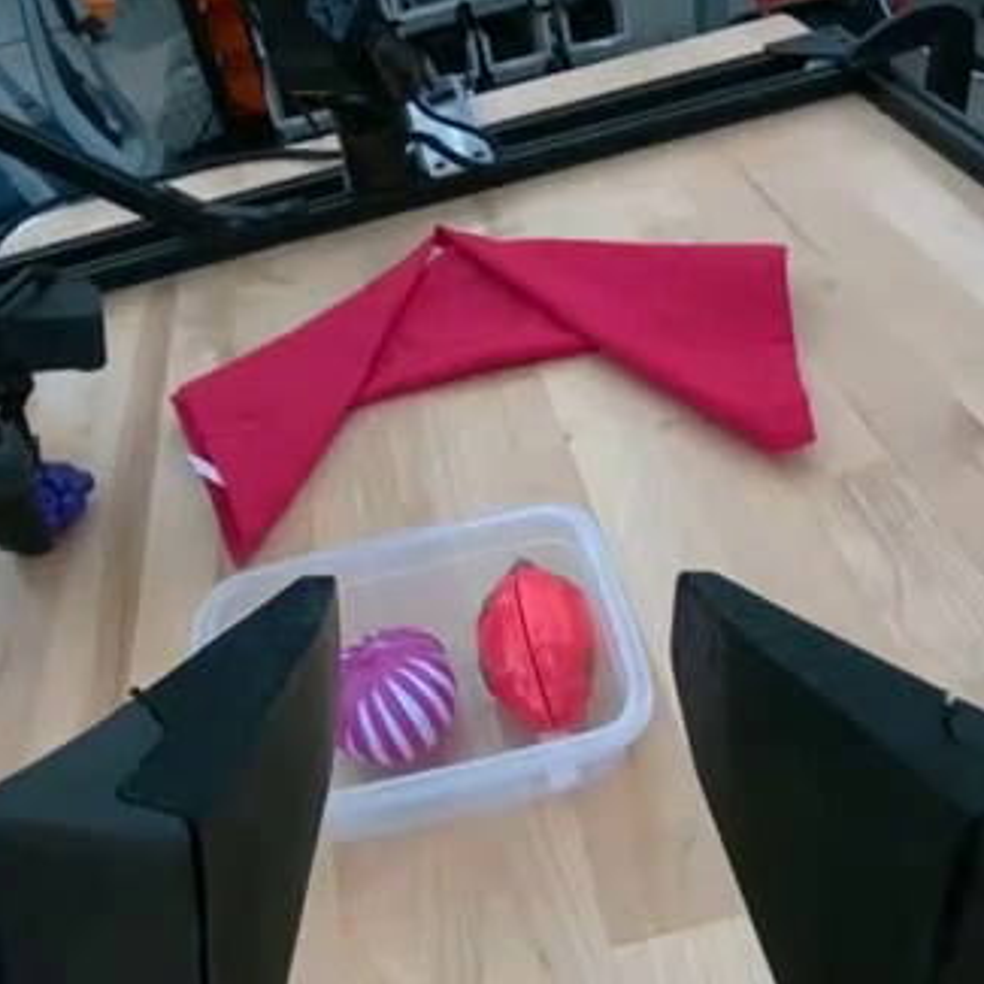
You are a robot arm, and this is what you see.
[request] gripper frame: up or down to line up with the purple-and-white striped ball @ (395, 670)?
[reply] down
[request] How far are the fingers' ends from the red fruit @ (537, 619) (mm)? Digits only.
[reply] 275
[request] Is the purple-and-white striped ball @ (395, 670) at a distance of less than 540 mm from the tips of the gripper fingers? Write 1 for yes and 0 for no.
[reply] 1
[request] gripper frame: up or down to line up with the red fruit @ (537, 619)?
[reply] down
